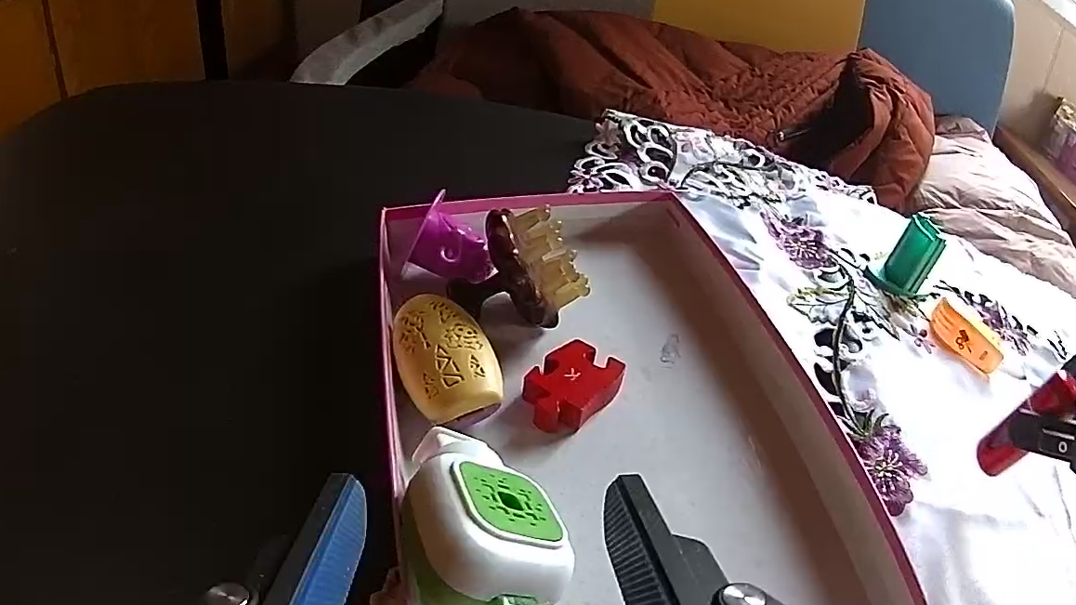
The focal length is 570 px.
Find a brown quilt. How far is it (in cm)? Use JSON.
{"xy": [682, 76], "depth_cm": 70.6}
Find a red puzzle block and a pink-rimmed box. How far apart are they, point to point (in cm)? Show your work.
Red puzzle block: at (573, 383), depth ≈ 25.1 cm
Pink-rimmed box: at (744, 414), depth ≈ 25.9 cm
Offset across the image ≈ 9.0 cm
Depth offset = 25.9 − 25.1 = 0.8 cm
Distance = √(offset across the image² + depth offset²) = √(9.0² + 0.8²) = 9.0 cm
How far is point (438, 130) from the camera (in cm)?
46.7
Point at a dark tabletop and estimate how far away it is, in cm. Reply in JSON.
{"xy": [124, 290], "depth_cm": 31.1}
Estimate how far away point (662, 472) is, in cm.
23.7
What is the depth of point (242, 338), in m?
0.287
